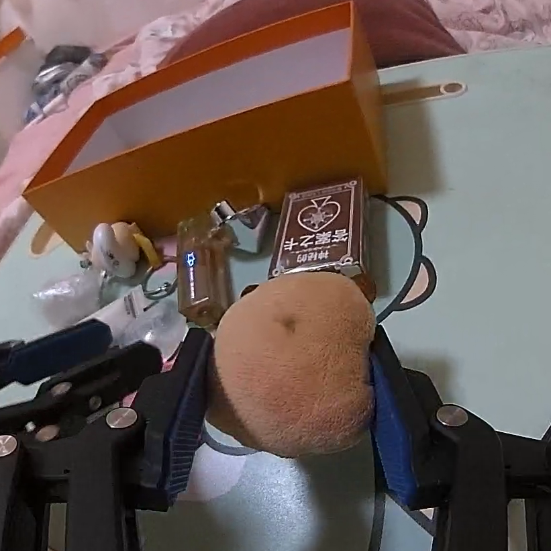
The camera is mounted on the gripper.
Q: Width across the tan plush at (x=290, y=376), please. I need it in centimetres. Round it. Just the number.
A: 4
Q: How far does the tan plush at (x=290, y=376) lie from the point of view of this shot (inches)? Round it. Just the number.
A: 4
